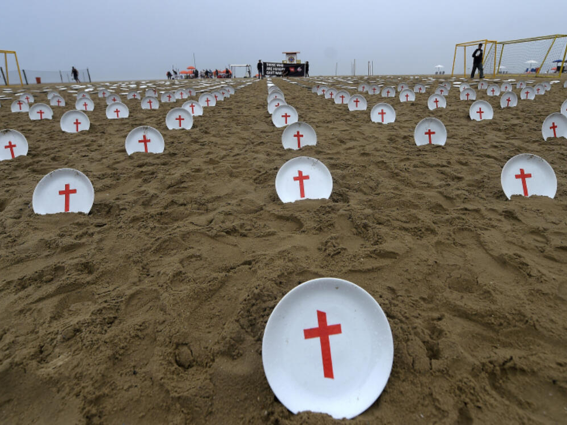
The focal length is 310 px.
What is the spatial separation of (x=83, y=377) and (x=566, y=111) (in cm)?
1061

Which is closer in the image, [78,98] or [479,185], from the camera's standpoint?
[479,185]

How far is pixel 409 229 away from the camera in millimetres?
3236

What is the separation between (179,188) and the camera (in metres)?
4.15

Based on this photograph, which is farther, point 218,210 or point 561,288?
point 218,210

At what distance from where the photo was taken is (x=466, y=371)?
1.83 meters

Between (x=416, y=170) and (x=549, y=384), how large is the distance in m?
3.33

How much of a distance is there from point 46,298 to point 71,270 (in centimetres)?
33

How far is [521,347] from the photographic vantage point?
199cm

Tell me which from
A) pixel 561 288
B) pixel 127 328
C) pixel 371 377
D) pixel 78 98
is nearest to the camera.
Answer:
pixel 371 377

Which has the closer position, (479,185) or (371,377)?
(371,377)

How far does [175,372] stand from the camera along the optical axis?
1820 mm

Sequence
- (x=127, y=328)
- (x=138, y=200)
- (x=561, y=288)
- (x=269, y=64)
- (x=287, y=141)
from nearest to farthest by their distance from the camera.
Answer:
(x=127, y=328), (x=561, y=288), (x=138, y=200), (x=287, y=141), (x=269, y=64)

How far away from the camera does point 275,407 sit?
5.44 ft

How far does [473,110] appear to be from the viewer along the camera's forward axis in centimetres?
787

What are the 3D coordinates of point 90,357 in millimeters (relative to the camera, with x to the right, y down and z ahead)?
(-1184, 889, 1856)

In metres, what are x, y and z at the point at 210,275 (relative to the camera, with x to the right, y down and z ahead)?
(-0.62, 0.52, 2.60)

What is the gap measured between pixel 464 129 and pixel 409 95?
4.51 metres

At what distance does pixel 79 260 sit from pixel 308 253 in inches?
81.0

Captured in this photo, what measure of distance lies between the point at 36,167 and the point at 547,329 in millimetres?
6481

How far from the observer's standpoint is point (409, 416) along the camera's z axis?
1.63 meters

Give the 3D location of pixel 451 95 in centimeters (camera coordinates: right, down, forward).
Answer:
(627, -440, 1215)

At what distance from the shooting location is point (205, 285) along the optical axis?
2.47 m
